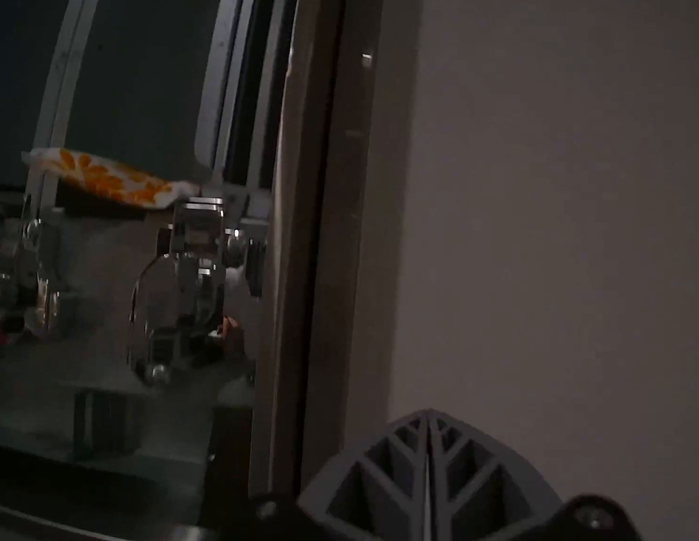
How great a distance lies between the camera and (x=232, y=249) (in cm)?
24.3

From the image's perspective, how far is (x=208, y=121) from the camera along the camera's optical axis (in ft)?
0.908

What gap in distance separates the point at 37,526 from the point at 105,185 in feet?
0.658

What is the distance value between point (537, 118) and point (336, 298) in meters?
0.170

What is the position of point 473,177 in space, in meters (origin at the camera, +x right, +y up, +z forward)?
(0.075, 0.059, 0.282)

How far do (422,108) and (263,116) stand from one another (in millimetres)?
98

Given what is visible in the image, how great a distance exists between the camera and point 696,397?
0.248 m

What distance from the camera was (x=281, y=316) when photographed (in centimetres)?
23.4

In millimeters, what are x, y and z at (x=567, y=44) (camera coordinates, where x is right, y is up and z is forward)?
(140, 152, 280)

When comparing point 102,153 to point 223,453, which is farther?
point 102,153

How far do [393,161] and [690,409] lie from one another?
24.9 centimetres

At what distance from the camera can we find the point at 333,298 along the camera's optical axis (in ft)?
0.863

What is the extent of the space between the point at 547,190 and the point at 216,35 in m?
0.224

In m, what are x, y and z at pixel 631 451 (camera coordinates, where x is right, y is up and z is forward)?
(0.174, -0.114, 0.253)

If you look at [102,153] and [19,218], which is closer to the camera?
[19,218]

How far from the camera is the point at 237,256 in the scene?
9.55 inches

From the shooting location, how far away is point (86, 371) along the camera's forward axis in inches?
10.39

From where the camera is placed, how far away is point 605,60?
27.5 cm

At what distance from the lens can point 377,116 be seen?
29.3cm

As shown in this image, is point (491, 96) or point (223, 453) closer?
point (223, 453)

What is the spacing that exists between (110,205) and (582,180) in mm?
282
